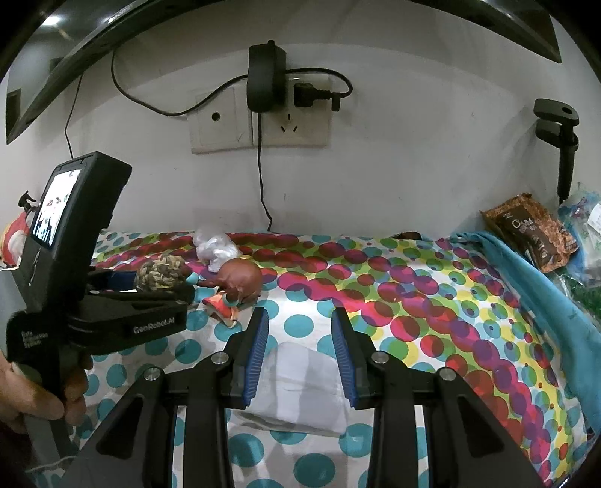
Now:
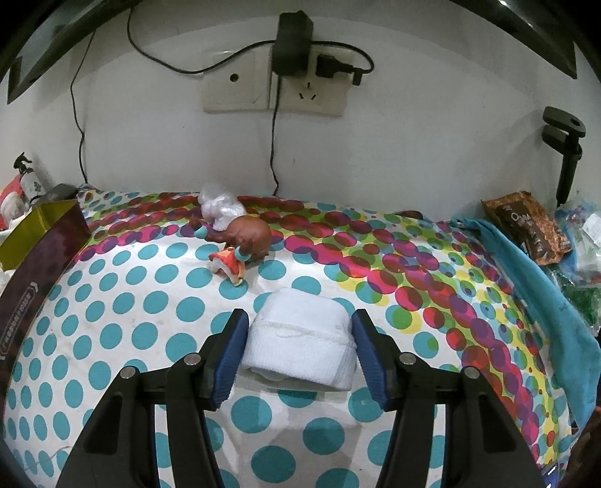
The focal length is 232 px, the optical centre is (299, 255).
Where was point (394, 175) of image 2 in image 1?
[387, 198]
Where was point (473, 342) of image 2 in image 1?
[476, 367]
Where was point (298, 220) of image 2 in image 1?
[292, 256]
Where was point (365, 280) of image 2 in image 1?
[359, 313]
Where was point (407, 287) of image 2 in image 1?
[403, 317]
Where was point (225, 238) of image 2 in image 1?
[216, 283]
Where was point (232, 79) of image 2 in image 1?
[214, 118]
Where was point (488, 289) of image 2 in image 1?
[493, 306]
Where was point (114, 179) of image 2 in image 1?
[117, 220]
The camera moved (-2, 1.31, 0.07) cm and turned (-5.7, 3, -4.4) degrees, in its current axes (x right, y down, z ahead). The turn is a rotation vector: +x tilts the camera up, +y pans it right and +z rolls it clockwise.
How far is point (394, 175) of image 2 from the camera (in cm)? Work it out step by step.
Same point in image 1: (387, 198)
Lens distortion: too large to triangulate
Depth ≈ 26.6 cm
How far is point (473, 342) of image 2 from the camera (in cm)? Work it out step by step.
Same point in image 1: (476, 367)
Lens distortion: too large to triangulate
Depth ≈ 14.8 cm
